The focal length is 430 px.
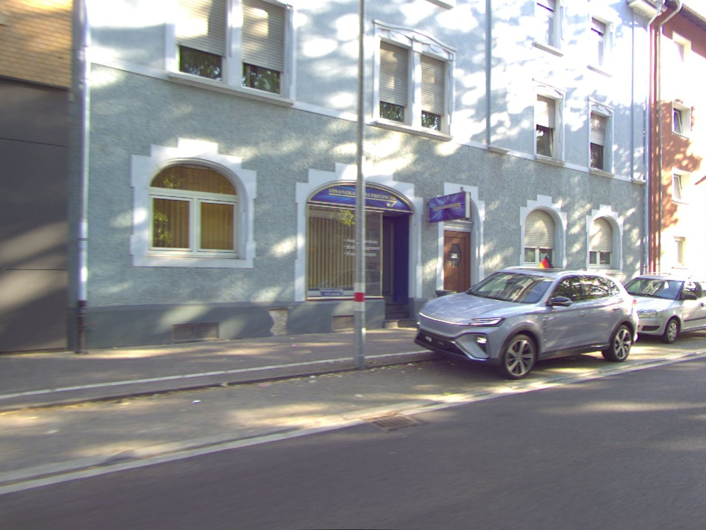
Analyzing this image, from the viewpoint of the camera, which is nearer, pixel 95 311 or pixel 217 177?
pixel 95 311

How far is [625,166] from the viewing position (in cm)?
1678

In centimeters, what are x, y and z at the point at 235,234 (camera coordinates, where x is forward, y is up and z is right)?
(912, 62, -246)

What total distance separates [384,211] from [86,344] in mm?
7402

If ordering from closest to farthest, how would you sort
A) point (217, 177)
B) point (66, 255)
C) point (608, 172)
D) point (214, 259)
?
point (66, 255)
point (214, 259)
point (217, 177)
point (608, 172)

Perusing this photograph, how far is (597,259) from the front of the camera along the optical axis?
1803 cm

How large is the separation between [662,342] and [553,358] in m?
3.61

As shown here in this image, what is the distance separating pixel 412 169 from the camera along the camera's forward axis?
11.3 meters

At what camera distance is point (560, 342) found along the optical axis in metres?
7.07

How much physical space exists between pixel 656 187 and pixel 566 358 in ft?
45.2

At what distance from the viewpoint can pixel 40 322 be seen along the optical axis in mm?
7118

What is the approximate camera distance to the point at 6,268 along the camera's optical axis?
272 inches

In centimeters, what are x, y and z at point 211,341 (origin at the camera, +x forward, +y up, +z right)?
(830, -140, -271)

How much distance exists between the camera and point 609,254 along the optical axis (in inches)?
646

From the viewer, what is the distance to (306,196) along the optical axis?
981 cm

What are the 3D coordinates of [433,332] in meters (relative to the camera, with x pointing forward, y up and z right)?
(6.78, -1.01, 1.26)

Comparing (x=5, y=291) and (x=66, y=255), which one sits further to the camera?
(x=66, y=255)

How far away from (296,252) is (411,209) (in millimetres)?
3467

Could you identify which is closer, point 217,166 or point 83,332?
point 83,332

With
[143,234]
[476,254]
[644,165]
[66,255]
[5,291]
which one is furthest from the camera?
[644,165]

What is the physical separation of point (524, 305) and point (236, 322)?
5512mm

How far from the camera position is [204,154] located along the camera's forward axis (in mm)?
8657

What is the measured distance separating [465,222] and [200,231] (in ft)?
23.9
